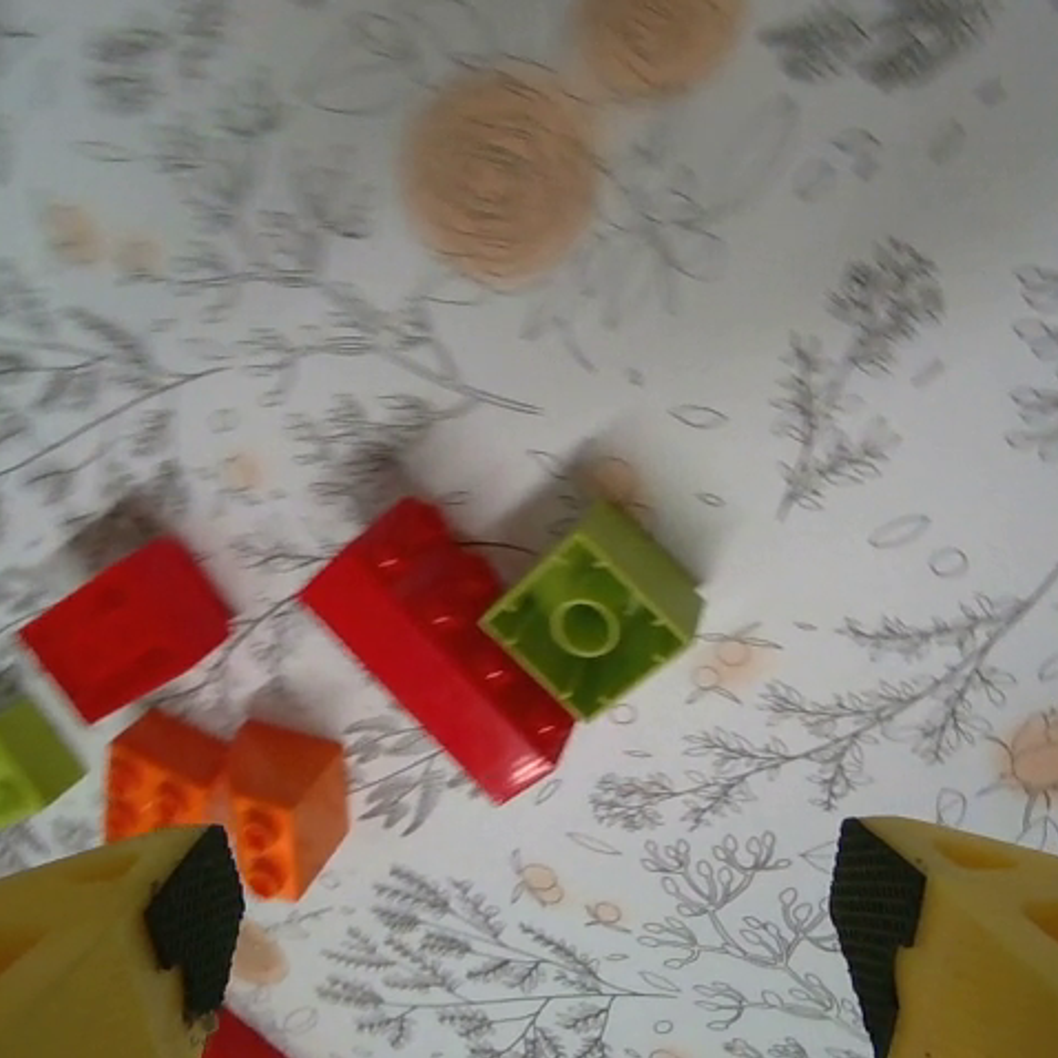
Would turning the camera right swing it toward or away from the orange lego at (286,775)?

away from

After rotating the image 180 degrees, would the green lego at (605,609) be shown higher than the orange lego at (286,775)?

no

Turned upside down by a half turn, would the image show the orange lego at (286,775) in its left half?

no

